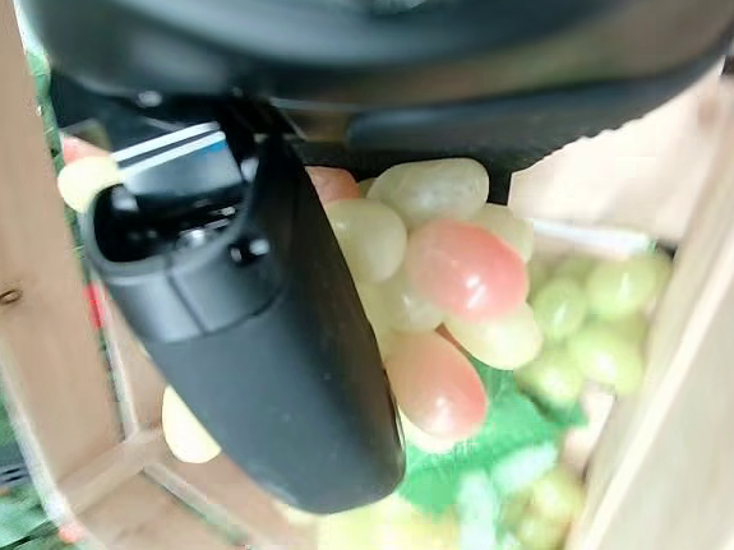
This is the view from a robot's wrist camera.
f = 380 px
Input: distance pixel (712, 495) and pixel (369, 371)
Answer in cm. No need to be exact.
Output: 16cm
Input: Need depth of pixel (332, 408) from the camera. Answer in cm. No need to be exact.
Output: 6cm
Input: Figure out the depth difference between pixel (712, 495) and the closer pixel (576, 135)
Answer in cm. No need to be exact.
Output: 8cm
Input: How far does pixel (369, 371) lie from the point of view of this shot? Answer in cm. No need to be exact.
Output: 7cm
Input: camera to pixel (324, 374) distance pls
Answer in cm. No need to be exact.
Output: 6cm
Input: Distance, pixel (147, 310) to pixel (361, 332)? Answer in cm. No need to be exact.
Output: 4cm
